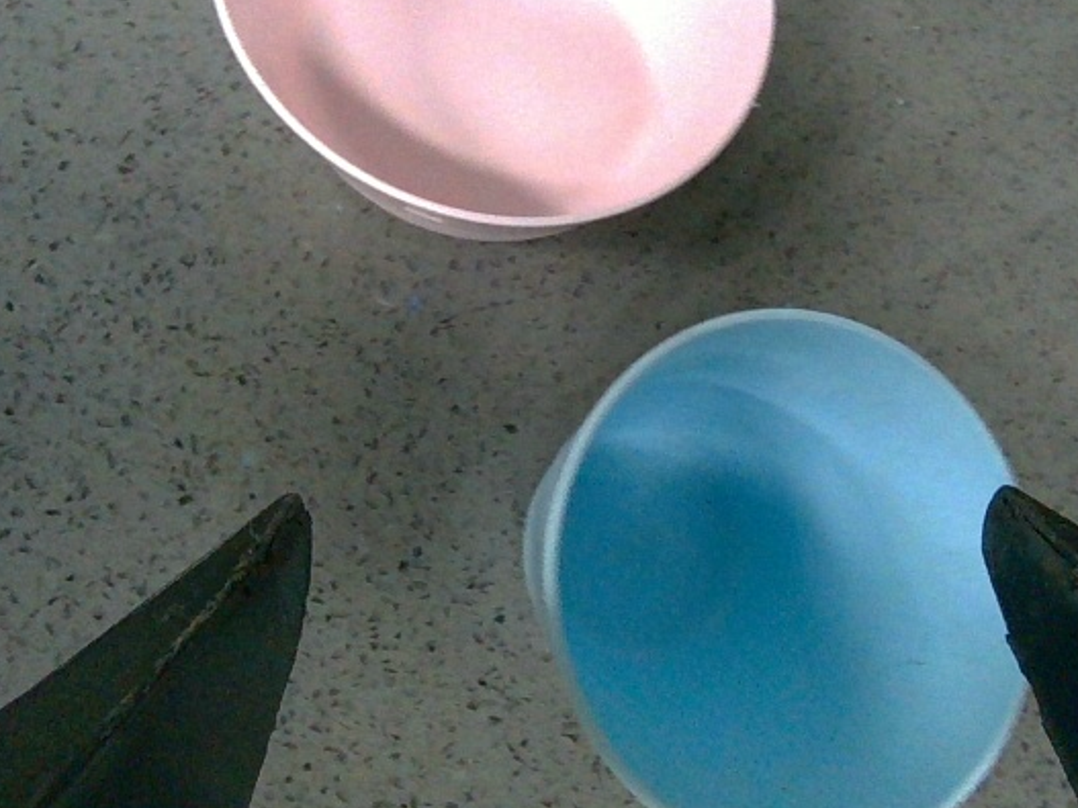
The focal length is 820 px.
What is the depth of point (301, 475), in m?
0.18
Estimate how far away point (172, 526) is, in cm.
17.0
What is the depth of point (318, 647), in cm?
17.1
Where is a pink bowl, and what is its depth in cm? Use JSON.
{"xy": [510, 25], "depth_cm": 21.6}
